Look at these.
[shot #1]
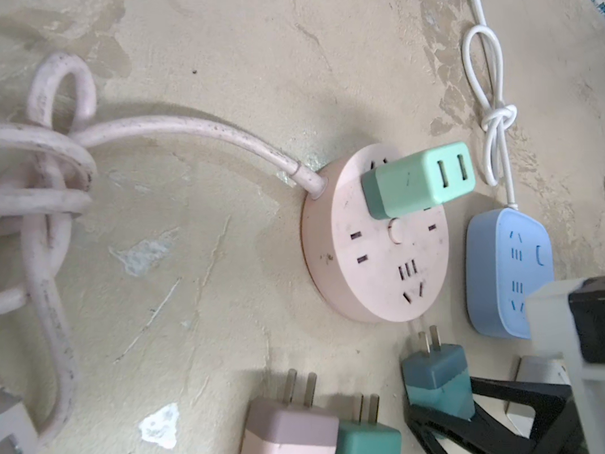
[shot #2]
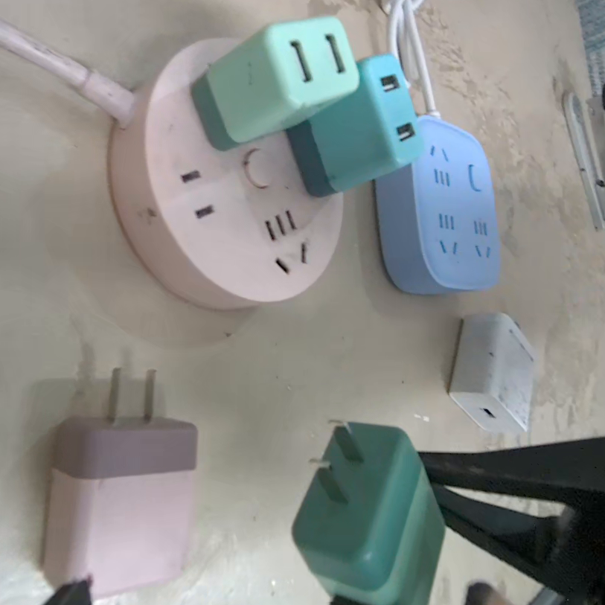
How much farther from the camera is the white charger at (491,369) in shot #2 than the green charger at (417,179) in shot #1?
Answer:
129 millimetres
